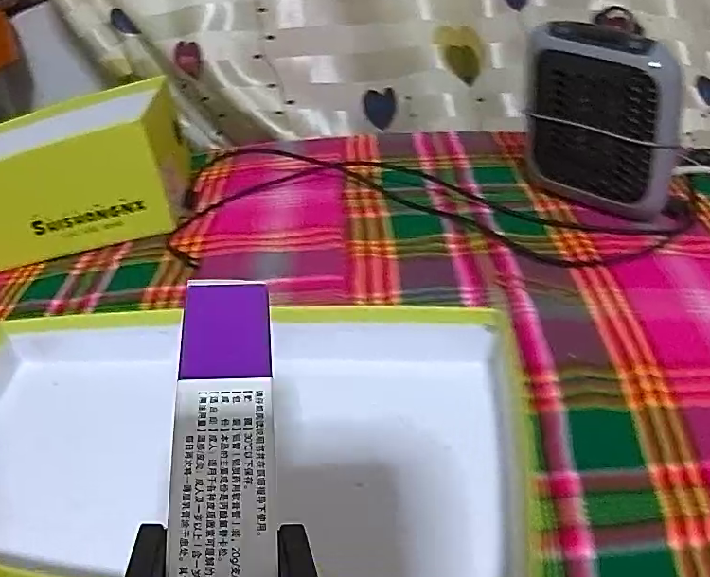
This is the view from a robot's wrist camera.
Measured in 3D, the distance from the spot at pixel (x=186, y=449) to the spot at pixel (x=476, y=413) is 18 cm.
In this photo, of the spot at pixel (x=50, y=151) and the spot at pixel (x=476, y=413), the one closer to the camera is the spot at pixel (x=476, y=413).
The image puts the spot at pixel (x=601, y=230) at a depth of 39 cm.
